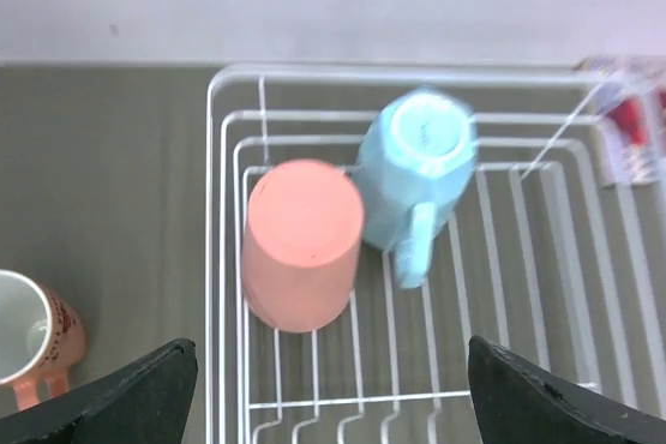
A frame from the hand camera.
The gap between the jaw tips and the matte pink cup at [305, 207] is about 112 mm.
